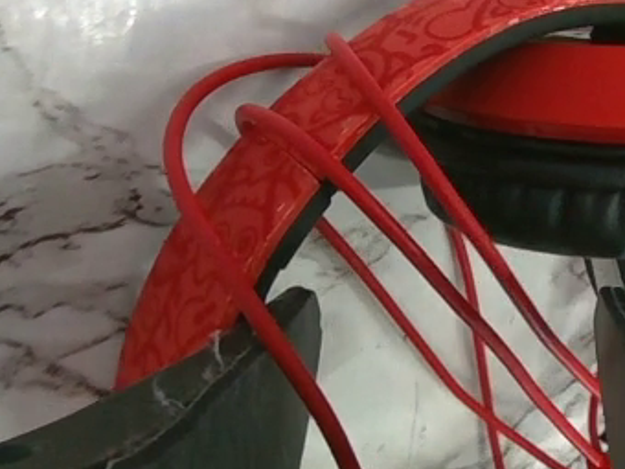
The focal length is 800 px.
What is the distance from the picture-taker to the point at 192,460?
0.299 feet

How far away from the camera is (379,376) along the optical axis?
210mm

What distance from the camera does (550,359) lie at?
0.257 metres

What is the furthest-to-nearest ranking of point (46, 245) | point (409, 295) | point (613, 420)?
point (409, 295) → point (46, 245) → point (613, 420)

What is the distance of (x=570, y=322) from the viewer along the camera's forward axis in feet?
0.847

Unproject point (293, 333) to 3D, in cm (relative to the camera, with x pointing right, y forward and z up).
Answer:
(-0.2, 13.3, -1.6)

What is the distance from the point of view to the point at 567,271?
0.249m

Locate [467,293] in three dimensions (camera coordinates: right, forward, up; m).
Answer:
(0.043, 0.219, -0.017)

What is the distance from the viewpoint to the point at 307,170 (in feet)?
0.429

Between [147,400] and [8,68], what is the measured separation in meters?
0.068

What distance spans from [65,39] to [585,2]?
0.091 m

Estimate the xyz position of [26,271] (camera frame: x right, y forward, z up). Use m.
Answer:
(-0.047, 0.151, -0.006)

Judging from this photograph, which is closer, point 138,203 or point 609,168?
point 609,168

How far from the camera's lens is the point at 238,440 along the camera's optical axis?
10.7 cm

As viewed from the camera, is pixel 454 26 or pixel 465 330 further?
pixel 465 330

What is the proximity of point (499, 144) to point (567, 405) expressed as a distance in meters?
0.157

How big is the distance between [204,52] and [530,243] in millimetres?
71

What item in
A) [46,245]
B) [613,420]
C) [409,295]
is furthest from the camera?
[409,295]

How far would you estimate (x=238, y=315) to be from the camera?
0.132m

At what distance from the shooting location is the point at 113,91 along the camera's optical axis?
15.0cm

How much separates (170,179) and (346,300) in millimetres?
64

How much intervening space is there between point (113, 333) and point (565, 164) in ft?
0.298

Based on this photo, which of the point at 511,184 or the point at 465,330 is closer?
the point at 511,184
